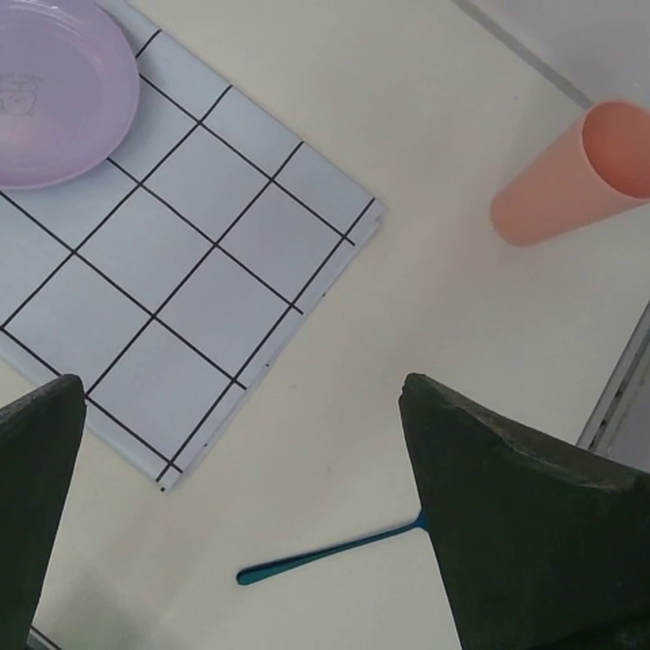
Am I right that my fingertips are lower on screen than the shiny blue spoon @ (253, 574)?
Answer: no
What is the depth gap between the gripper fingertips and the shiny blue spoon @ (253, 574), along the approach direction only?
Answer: 2.1cm
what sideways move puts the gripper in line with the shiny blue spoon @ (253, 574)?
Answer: 0.7cm right
